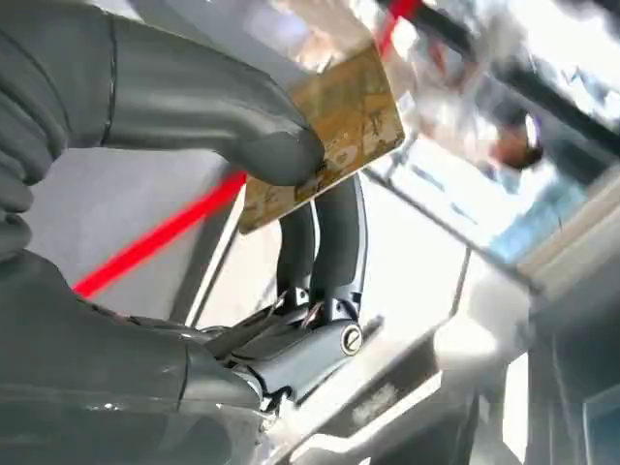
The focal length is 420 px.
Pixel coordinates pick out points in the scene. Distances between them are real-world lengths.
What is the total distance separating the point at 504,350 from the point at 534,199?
1506mm

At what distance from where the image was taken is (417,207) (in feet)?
13.857

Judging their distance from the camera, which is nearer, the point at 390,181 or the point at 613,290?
the point at 613,290

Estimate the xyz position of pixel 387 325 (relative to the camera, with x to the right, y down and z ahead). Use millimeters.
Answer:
(671, 803, 3586)

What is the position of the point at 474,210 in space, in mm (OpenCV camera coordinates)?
(1634, -217, 4139)

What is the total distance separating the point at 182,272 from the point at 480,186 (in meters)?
3.013

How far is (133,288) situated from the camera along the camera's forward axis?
3247mm

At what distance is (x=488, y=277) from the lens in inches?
153.60

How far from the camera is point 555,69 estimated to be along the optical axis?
3.351 meters

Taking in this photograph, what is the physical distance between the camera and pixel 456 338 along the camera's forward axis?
11.067ft

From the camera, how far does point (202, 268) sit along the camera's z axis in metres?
3.988

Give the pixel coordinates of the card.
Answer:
(324, 137)

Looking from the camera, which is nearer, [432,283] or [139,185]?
[139,185]

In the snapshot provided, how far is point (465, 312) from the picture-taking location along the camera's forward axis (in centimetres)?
342.8

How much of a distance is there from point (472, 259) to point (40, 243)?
347.1cm

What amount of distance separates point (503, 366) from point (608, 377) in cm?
74.0

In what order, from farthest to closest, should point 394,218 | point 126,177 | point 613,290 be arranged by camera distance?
point 394,218 → point 613,290 → point 126,177

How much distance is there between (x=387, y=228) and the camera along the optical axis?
149.00 inches
